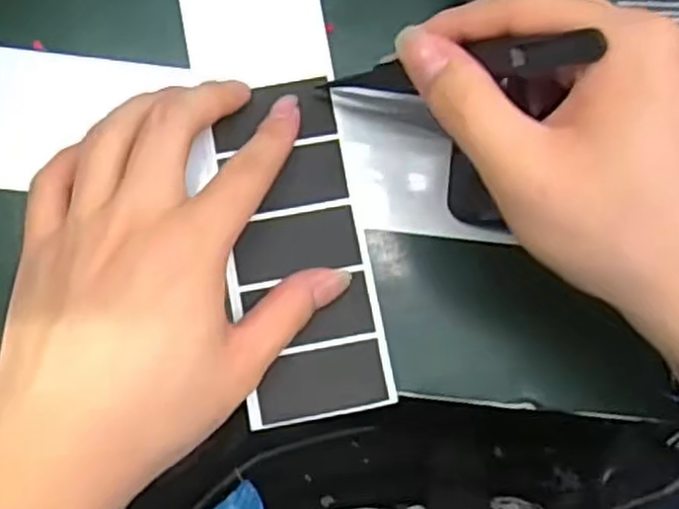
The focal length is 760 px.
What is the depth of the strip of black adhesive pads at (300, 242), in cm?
30.2
